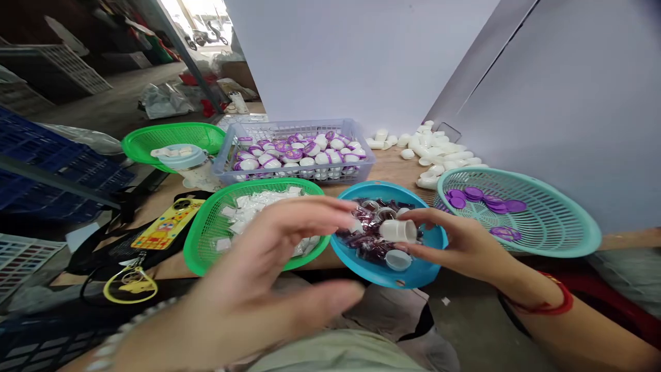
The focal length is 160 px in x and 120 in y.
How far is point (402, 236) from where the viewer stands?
0.216 metres

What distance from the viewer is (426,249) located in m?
0.198

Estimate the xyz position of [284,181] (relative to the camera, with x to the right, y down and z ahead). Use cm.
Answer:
(-11.7, -2.3, 42.4)

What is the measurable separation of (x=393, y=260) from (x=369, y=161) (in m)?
0.305

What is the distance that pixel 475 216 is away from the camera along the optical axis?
1.501 feet

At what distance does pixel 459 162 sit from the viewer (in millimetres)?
578

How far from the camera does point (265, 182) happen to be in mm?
425

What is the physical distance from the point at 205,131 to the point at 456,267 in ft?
2.853

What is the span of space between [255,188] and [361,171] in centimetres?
30.5

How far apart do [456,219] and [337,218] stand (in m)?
0.180

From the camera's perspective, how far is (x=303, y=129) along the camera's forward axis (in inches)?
23.16

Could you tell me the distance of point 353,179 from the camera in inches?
20.23

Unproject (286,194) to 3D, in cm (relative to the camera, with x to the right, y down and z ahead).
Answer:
(-11.2, 2.5, 42.7)

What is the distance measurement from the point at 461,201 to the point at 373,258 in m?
0.362

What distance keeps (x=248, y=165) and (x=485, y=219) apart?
2.216ft

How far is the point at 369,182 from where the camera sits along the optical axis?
1.347 ft

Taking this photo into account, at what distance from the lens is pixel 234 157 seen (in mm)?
500

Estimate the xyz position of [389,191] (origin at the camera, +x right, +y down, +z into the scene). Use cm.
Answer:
(15.4, 1.2, 41.2)
